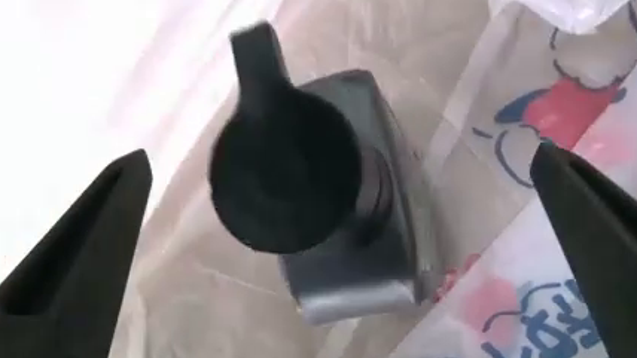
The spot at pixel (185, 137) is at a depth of 18cm.
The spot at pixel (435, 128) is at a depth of 20cm.
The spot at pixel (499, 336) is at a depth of 18cm.
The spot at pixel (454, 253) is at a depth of 19cm.
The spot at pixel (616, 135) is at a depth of 18cm.
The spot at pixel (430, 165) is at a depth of 20cm.
